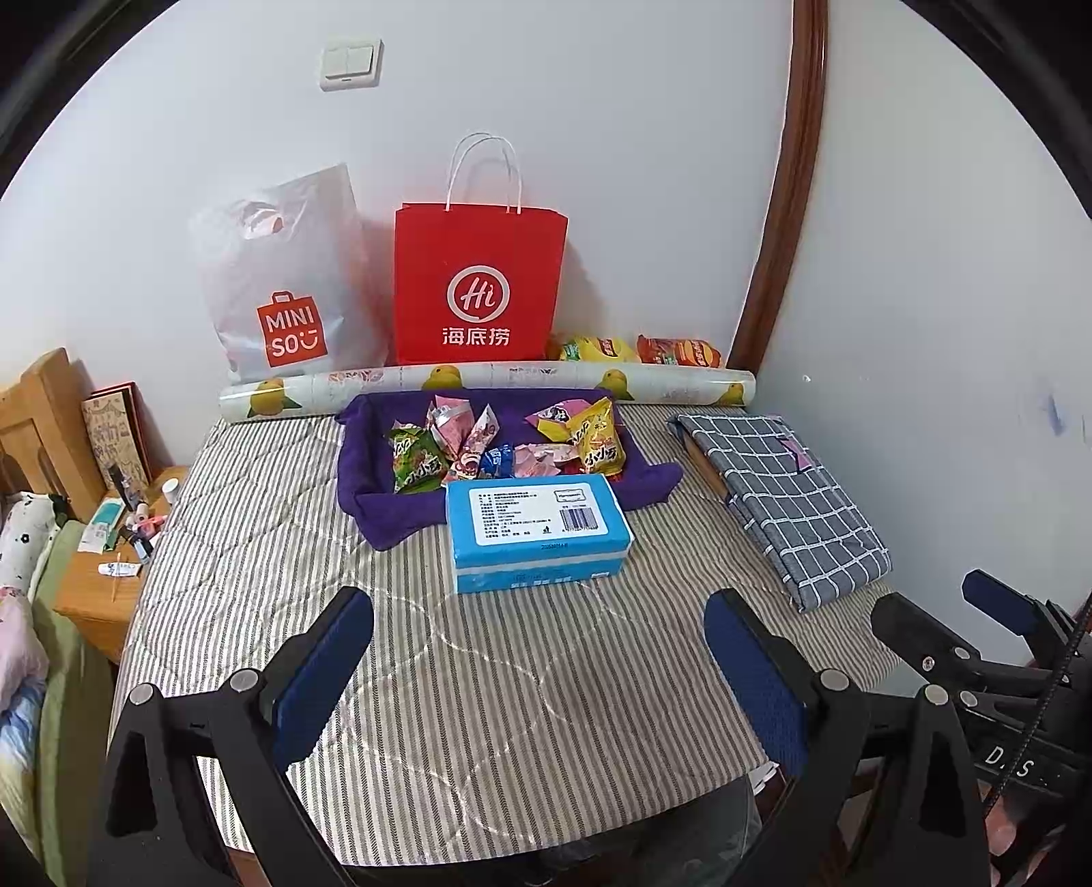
1. Which direction on screen, down or up, brings the blue box near (517, 531) to the white plastic bag near (278, 256)? Answer in JSON.
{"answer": "up"}
2. Keeping the white plastic bag near (278, 256) where it is, which way must the red paper bag near (476, 272) be moved to reach it, right or left? Answer in JSON.
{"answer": "left"}
3. Is the blue box near (517, 531) to the right of the white plastic bag near (278, 256) or to the left of it, in the image? Answer in JSON.
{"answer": "right"}
4. Does the blue box near (517, 531) measure wider than 20 centimetres? Answer in JSON.
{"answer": false}
5. Toward the red paper bag near (476, 272): does the blue box near (517, 531) go closer to the camera or farther from the camera? Answer in JSON.
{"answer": "farther"}
6. From the red paper bag near (476, 272), which vertical direction in the image leads to the purple cloth tray near (388, 516)? Say up or down. Answer in JSON.
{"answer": "down"}
